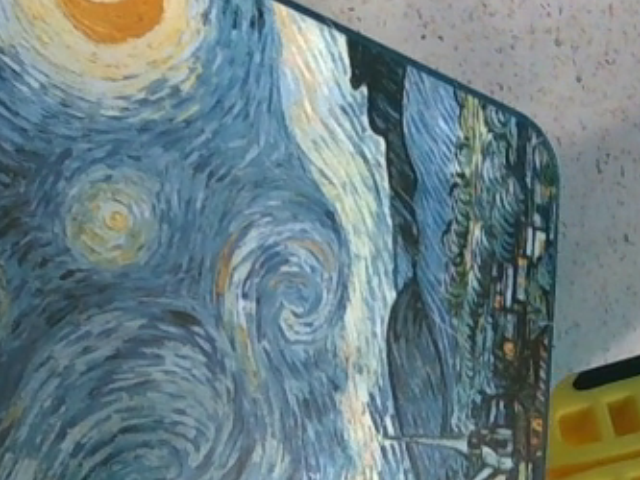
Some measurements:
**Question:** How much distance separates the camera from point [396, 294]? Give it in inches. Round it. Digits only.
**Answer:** 6

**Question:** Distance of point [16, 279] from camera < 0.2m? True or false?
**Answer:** True

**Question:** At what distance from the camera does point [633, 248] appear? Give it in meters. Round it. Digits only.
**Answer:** 0.33

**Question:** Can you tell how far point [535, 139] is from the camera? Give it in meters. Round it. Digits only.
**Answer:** 0.17

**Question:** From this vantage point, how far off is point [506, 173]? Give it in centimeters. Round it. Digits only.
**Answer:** 17

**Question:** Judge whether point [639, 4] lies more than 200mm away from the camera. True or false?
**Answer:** True

